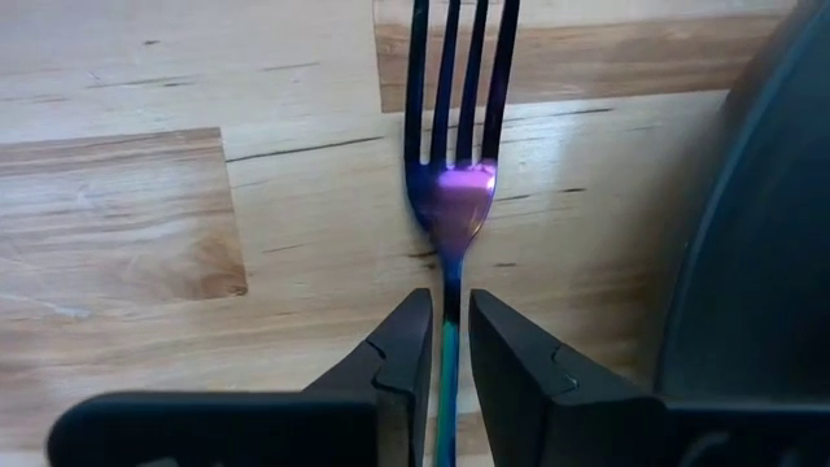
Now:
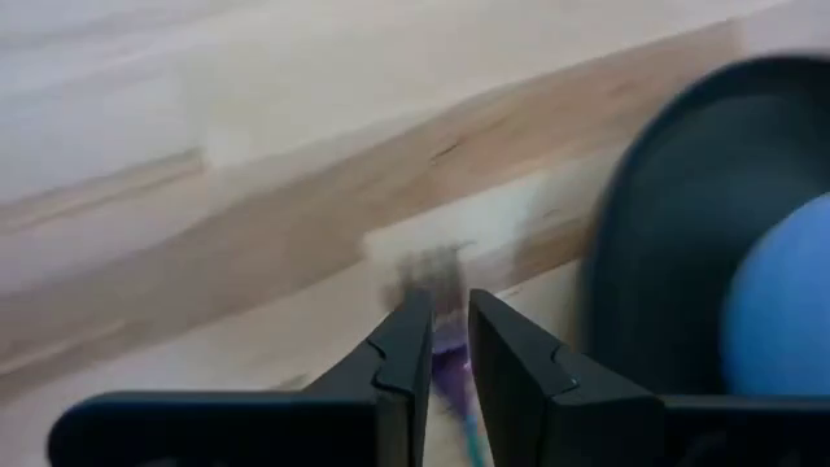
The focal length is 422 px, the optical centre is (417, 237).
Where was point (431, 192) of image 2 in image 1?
out of view
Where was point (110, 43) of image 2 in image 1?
out of view
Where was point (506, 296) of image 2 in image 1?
[583, 105]
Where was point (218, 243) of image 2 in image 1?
out of view
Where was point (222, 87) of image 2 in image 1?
out of view
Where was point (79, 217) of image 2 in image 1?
out of view
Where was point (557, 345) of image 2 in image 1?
on the gripper
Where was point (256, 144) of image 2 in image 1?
out of view
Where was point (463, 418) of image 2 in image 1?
[453, 268]
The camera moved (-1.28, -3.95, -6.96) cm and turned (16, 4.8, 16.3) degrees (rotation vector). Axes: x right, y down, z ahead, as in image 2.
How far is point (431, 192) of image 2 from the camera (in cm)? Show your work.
Same point in image 1: out of view, so can't triangulate
Depth ≈ 18.9 cm
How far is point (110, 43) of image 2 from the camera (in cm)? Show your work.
Same point in image 1: out of view, so can't triangulate
Depth ≈ 16.8 cm
